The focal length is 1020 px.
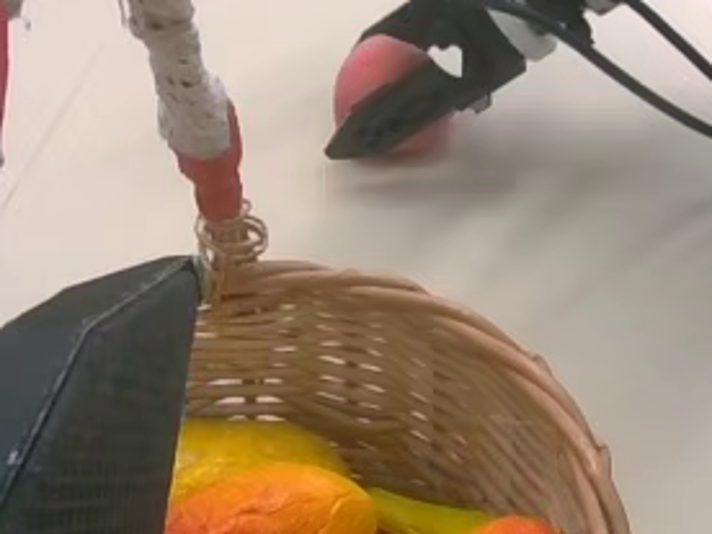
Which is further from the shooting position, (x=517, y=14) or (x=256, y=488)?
(x=517, y=14)

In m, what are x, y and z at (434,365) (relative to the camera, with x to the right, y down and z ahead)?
(0.023, 0.028, 0.296)

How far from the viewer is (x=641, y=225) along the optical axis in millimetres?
471

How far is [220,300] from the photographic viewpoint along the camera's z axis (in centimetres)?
30.2

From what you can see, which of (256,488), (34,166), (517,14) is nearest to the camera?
(256,488)

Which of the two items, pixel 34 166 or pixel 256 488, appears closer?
pixel 256 488

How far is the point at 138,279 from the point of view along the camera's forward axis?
0.096 metres

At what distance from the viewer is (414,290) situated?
28.9 cm

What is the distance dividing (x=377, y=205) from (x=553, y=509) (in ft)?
0.852

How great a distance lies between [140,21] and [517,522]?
145 mm

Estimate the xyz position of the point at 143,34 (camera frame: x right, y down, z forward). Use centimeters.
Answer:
(-4.7, -5.1, 22.6)

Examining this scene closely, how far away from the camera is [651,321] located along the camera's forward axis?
423mm

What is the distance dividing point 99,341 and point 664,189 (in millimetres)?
447

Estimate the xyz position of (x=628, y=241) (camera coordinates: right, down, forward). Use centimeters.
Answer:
(12.5, -1.2, 46.4)

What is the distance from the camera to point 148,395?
0.292 ft

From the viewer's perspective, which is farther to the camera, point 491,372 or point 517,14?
point 517,14

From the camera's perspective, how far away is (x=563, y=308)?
0.435 metres

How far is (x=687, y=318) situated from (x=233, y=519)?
0.253 metres

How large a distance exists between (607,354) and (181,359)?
334mm

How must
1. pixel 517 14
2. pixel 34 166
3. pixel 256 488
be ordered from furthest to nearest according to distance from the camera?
pixel 34 166, pixel 517 14, pixel 256 488

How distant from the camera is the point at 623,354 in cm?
41.1

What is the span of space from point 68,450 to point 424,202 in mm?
437

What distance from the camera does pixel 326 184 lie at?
1.721 feet
